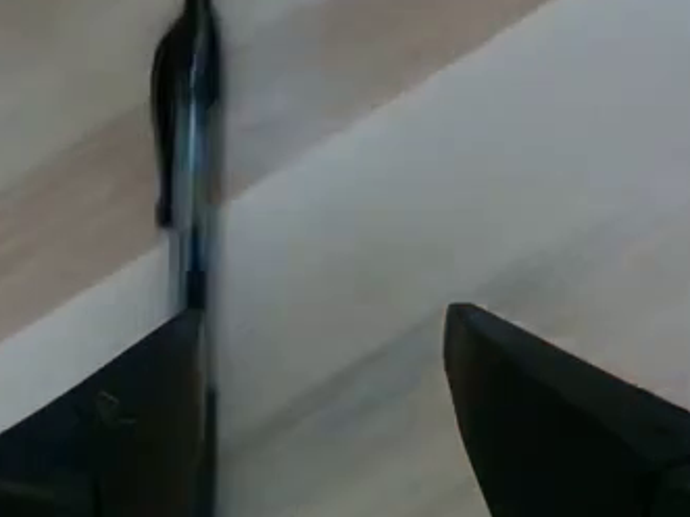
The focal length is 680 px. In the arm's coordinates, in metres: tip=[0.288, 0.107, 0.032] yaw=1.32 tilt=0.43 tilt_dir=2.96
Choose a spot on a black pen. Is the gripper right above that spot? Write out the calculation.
Black pen: pixel (188, 109)
Going straight down, the gripper lands at: (313, 319)
Error right in the image ≈ -0.028 m
Error up in the image ≈ 0.048 m
Image right, in the arm's axes = (cos(yaw), sin(yaw)) = (cos(1.32), sin(1.32)) = (0.248, 0.969)
Image up, in the arm's axes = (-sin(yaw), cos(yaw)) = (-0.969, 0.248)
Move = error right × image right + error up × image up = -0.028 × (0.248, 0.969) + 0.048 × (-0.969, 0.248) = (-0.053, -0.015) m
Target = tip + move = (0.288, 0.107) + (-0.053, -0.015) = (0.235, 0.092) m
Length of the move = √((-0.053)² + (-0.015)²) = 0.055 m
Lined up (within 0.02 m)? 0.055 ≥ 0.02, so no
